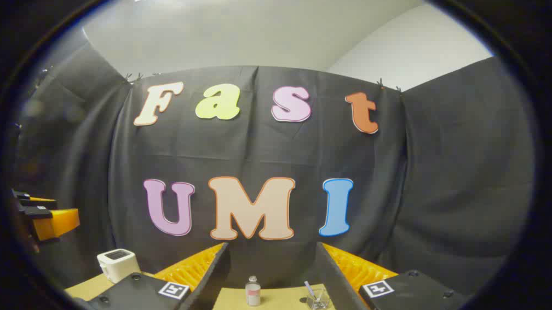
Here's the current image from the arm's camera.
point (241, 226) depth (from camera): 68.8 centimeters
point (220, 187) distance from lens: 71.2 centimeters
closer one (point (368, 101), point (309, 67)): point (368, 101)
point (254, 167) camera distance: 76.1 centimeters
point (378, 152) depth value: 85.8 centimeters
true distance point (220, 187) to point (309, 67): 256.2 centimeters
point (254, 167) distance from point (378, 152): 67.0 centimeters
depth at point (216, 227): 67.2 centimeters
